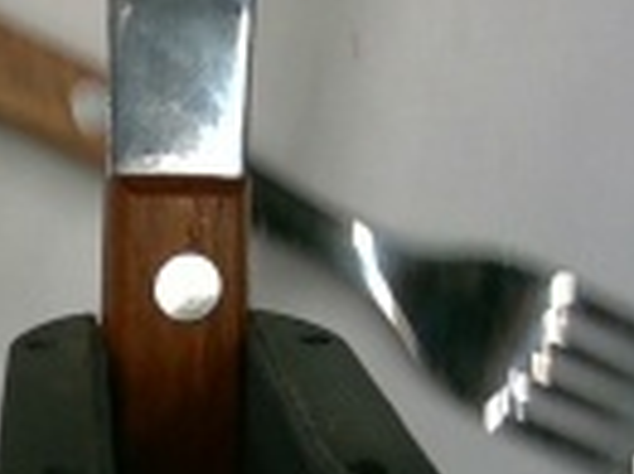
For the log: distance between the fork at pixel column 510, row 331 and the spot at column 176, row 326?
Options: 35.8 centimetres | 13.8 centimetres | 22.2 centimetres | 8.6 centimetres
8.6 centimetres

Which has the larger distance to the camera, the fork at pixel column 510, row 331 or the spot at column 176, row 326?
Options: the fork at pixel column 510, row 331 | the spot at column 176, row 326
the fork at pixel column 510, row 331

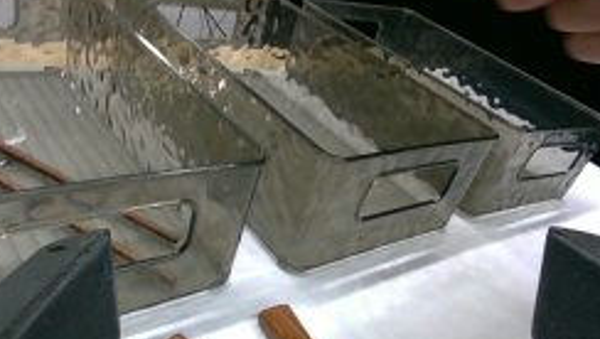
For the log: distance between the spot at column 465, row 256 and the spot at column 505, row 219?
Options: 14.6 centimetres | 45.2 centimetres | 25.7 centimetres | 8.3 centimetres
8.3 centimetres

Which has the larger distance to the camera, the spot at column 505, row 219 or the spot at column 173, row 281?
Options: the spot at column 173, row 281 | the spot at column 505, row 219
the spot at column 505, row 219

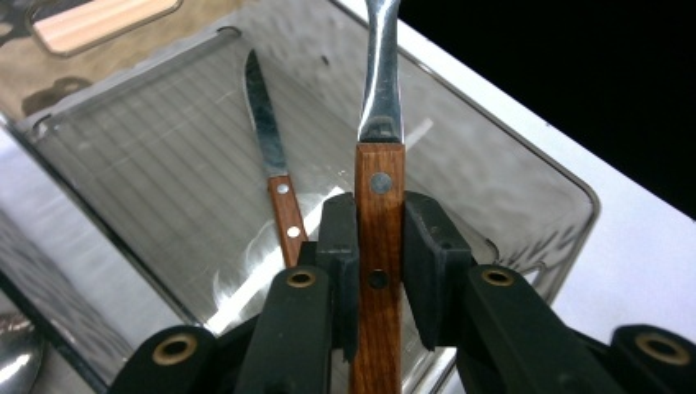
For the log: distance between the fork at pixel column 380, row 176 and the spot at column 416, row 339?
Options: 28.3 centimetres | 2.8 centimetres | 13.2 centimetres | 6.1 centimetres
13.2 centimetres

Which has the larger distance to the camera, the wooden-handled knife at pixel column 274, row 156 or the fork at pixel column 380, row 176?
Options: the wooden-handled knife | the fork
the wooden-handled knife

